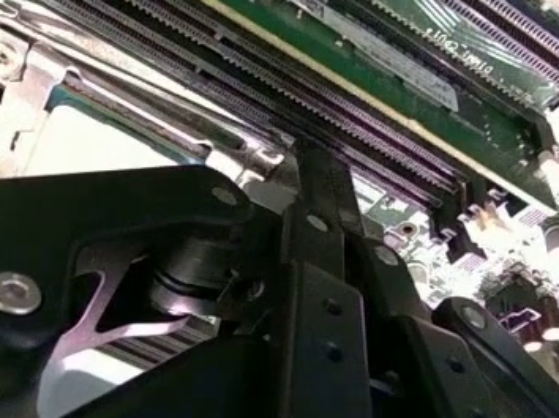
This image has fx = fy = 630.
How far off is point (398, 130) from whoever took this picture?

About 15.0 cm

Let me know the depth of point (515, 273).

About 18.4 cm

Point (398, 130) and point (59, 212): distance?

About 8.7 cm

What depth would a depth sensor at the camera report for point (144, 44)?

About 14.3 cm

what depth is point (273, 232) at

About 12.1 cm

quick q: point (98, 85) under 30 cm from the cam? True or false?

True

